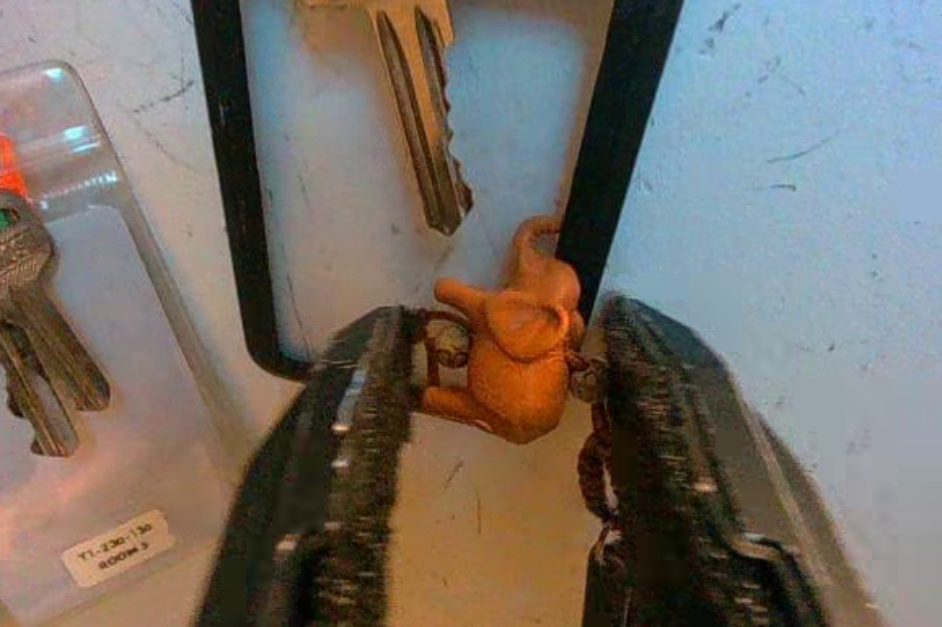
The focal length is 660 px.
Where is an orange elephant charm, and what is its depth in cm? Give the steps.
Location: (528, 324)
Endpoints: (495, 434), (519, 228)
Span in pixels = sqrt((519 - 495)^2 + (434 - 228)^2) = 207 px
True span ≈ 3.3 cm
Distance = focal length * true span / span in pixels = 660 * 3.3 / 207 = 10.5 cm
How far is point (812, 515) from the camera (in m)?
0.070
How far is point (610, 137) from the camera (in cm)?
9.3
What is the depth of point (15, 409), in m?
0.128
